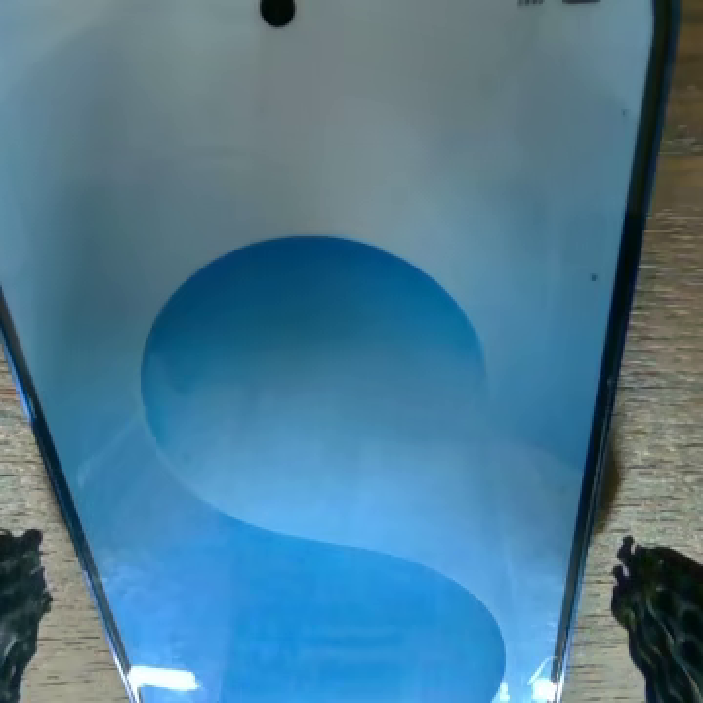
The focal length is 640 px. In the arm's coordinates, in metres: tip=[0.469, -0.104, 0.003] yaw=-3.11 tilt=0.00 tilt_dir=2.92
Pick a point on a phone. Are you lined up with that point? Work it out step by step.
Phone: pixel (297, 194)
Going straight down, the gripper lands at: (339, 556)
Error right in the image ≈ -0.005 m
Error up in the image ≈ 0.056 m
Image right, in the arm's axes = (cos(yaw), sin(yaw)) = (cos(-3.11), sin(-3.11)) = (-1.000, -0.032)
Image up, in the arm's axes = (-sin(yaw), cos(yaw)) = (0.032, -1.000)
Move = error right * image right + error up * image up = -0.005 * (-1.000, -0.032) + 0.056 * (0.032, -1.000) = (0.007, -0.056) m
Target = tip + move = (0.469, -0.104) + (0.007, -0.056) = (0.476, -0.160) m
Length of the move = sqrt(0.007^2 + (-0.056)^2) = 0.056 m
Lined up (within 0.02 m)? 0.056 >= 0.02, so no
